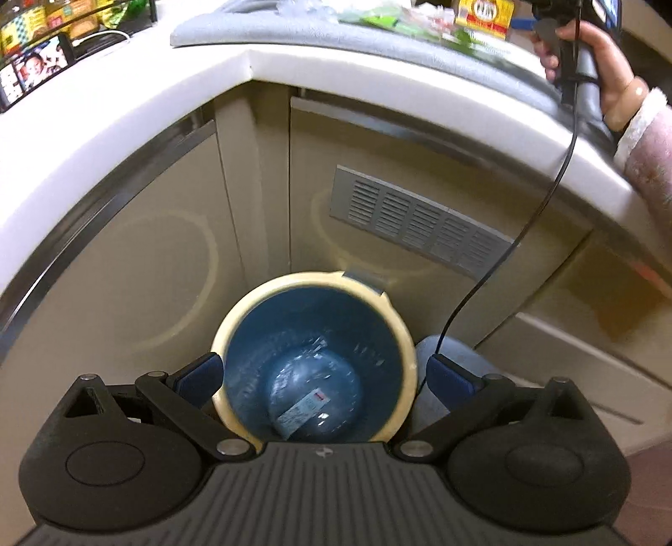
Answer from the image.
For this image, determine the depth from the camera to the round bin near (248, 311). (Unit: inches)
17.8
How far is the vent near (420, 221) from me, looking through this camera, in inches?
13.9
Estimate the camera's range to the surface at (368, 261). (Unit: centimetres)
45.3
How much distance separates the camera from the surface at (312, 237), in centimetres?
46.4
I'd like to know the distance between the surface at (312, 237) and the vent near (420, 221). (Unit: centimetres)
17.2
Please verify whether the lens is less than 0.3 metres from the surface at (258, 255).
No.
